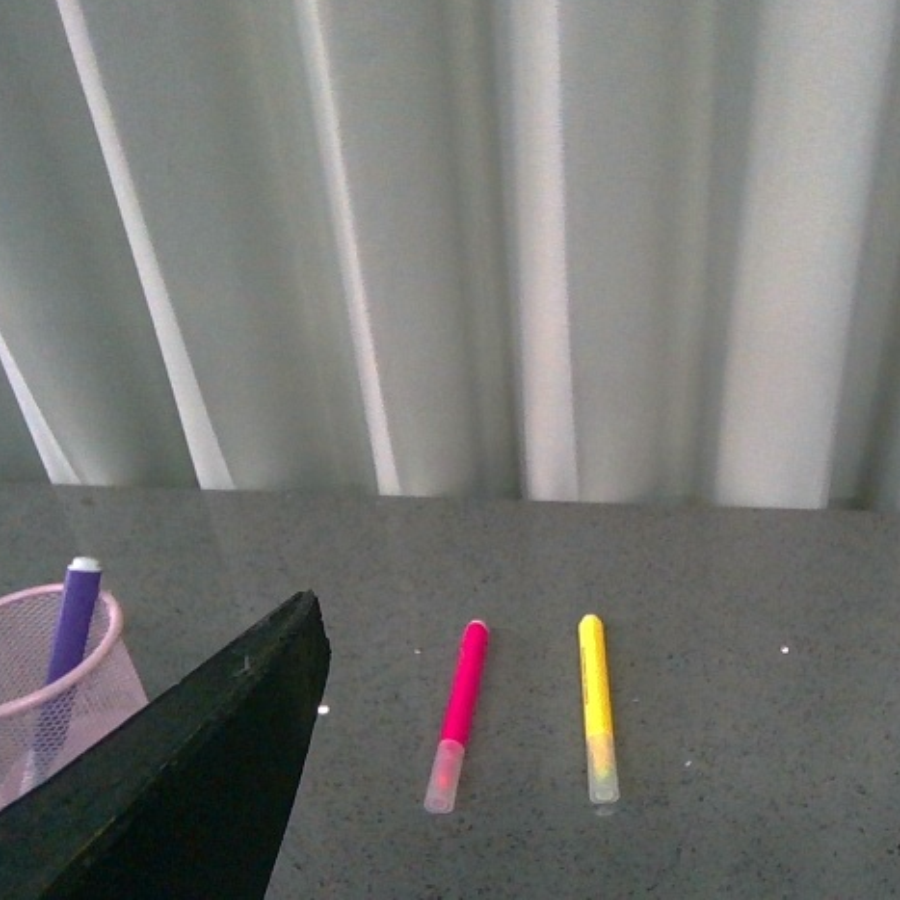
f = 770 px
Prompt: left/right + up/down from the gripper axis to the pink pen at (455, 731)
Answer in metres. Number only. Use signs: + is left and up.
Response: 0.070, -0.283

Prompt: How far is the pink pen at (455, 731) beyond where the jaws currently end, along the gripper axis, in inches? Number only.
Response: 8.5

